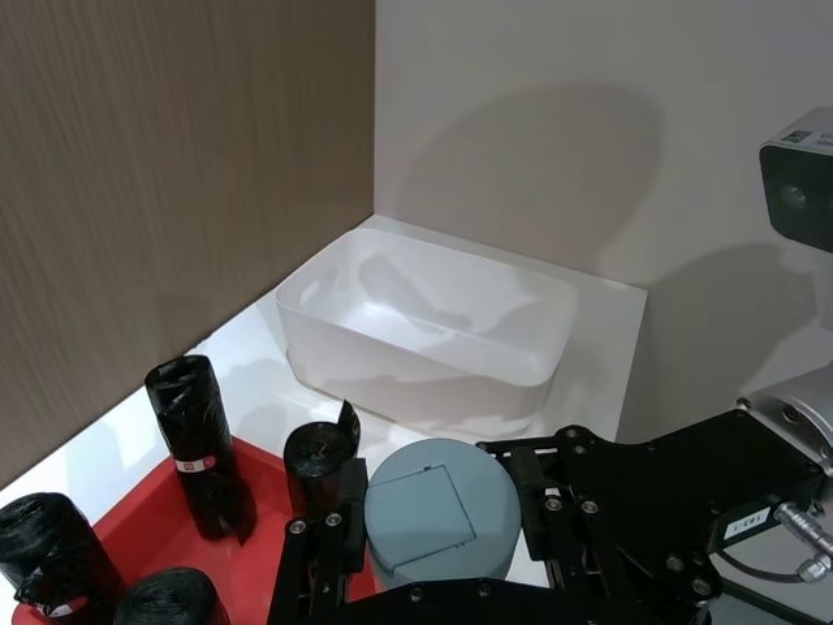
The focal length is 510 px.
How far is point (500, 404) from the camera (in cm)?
46.5
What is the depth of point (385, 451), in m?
0.52
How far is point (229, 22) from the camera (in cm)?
53.3
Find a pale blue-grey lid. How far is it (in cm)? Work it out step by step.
Location: (440, 504)
Edge pixels: (366, 516), (518, 504)
Span in the image = √((518 - 366)² + (516 - 504)²) = 152 px
True span ≈ 4.9 cm
Distance = focal length · true span / span in the image = 510 · 4.9 / 152 = 16.4 cm
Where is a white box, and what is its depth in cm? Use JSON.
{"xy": [423, 332], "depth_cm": 68.0}
